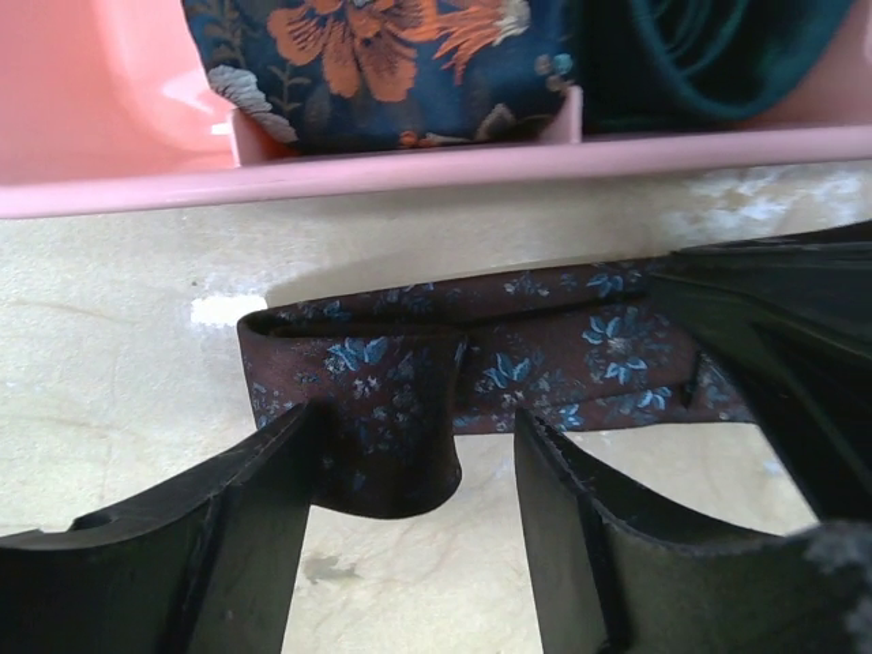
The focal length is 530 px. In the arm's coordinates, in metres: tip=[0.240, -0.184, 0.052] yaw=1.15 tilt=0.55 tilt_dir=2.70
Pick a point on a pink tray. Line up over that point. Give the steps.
Pink tray: at (113, 123)
Going straight down, the gripper lands at: (415, 419)
Offset right in the image ≈ -0.084 m
Offset up in the image ≈ 0.078 m
Image right, in the arm's axes = (cos(yaw), sin(yaw)) = (cos(1.15), sin(1.15)) = (0.408, 0.913)
Image up, in the arm's axes = (-sin(yaw), cos(yaw)) = (-0.913, 0.408)
Move = offset right × image right + offset up × image up = -0.084 × (0.408, 0.913) + 0.078 × (-0.913, 0.408) = (-0.105, -0.045) m
New position = tip + move = (0.240, -0.184) + (-0.105, -0.045) = (0.135, -0.229) m
Length of the move = √((-0.105)² + (-0.045)²) = 0.114 m
Lined up already (within 0.02 m)? 0.114 ≥ 0.02, so no
